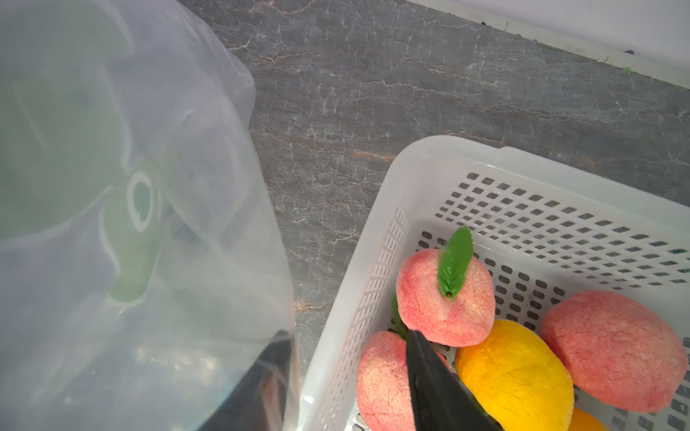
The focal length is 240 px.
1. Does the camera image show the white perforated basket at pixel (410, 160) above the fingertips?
Yes
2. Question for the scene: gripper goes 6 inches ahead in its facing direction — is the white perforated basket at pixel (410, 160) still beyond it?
No
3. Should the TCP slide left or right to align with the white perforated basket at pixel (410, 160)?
Right
